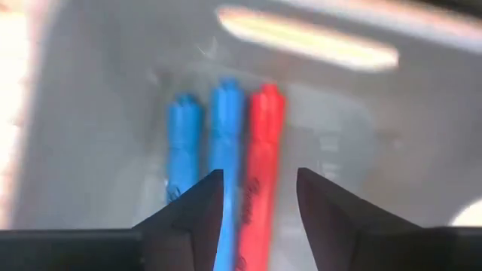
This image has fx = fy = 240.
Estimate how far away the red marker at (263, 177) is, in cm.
12.4
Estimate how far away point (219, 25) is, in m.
0.14
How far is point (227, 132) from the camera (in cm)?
12.3
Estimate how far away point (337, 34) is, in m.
0.13
